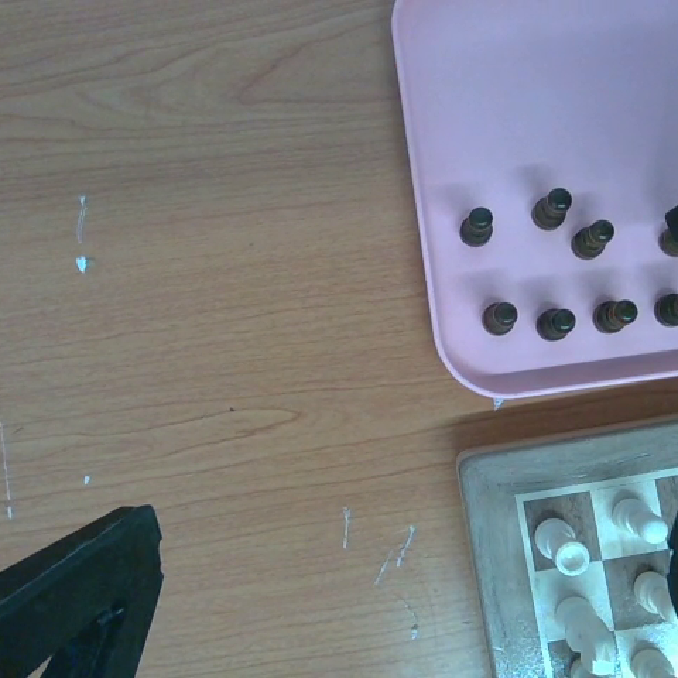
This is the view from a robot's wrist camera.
**How far must the fingertips go to be at the pink tray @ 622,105? Use cm. Just the number.**
26.3

**What's the planar correction from the current tool axis to the dark pawn @ 550,212? Use cm. Just the number. Use signs: + is right and up.**
(+6.2, +1.8)

**How far in front of the end effector tip, along its axis, is the dark pawn @ 550,212? Use cm. Just the number.**
18.6

